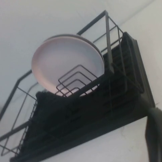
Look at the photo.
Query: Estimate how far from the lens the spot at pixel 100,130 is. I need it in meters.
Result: Approximately 0.440 meters.
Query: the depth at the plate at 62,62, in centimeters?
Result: Approximately 52.2 centimeters.
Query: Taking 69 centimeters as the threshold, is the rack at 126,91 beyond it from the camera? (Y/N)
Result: N.
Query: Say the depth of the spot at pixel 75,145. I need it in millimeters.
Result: Approximately 485 millimeters.
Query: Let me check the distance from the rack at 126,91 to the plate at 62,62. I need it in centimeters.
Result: Approximately 19.0 centimeters.
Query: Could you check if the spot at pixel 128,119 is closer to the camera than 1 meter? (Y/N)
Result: Y.
